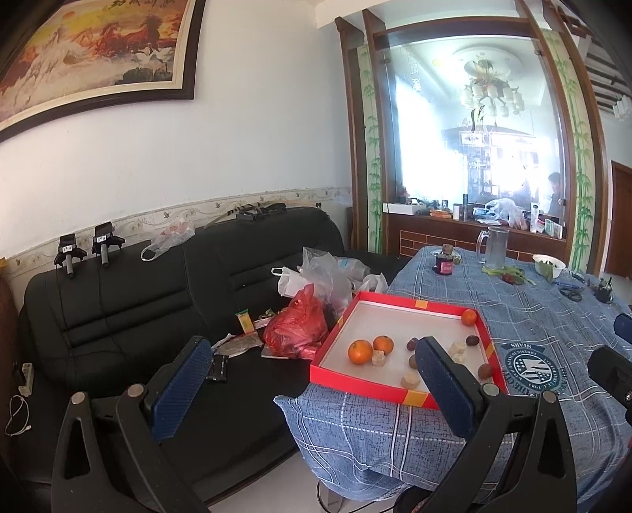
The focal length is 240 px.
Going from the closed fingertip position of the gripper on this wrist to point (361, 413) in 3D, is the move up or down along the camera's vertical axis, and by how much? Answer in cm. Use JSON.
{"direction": "down", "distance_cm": 14.1}

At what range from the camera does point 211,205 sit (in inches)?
47.36

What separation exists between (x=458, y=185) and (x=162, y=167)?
5.659ft

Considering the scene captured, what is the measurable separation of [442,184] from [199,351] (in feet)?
5.614

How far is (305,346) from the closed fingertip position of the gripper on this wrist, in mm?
716

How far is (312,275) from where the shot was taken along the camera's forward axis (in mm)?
969

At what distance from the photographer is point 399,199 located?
1.549 metres

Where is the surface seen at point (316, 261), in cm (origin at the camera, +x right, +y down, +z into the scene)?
(1.4, -2.2, 97.8)

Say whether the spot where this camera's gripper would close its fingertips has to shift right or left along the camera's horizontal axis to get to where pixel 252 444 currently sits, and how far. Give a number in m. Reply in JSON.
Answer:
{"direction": "left", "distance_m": 0.165}

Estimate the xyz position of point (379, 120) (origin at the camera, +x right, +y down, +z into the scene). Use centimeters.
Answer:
(46.0, -103.4, 144.6)

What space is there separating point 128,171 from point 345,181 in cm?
162.9

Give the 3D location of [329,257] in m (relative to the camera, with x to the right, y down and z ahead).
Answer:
(0.068, -0.044, 1.061)

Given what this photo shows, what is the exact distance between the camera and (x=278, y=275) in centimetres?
118.0

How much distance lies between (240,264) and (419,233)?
1.056 m

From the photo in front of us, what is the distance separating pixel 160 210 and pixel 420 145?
65.90 inches

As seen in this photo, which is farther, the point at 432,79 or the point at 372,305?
the point at 432,79

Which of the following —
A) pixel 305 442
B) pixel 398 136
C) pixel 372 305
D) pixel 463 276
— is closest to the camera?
pixel 305 442

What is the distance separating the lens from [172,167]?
1.001 meters

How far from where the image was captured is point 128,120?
753 millimetres

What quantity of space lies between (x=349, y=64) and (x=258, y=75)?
0.731 metres

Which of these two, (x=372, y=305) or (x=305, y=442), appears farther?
(x=372, y=305)

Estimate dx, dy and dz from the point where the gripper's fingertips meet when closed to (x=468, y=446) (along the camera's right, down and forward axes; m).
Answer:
(0.043, 0.015, -0.088)

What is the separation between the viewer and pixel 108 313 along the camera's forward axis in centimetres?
66.7

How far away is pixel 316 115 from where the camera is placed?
1.587 metres

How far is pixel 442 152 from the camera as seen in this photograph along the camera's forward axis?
52.45 inches

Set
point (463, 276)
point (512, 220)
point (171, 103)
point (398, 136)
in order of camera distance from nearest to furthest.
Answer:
point (463, 276), point (171, 103), point (512, 220), point (398, 136)

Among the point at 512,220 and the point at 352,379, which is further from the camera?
the point at 512,220
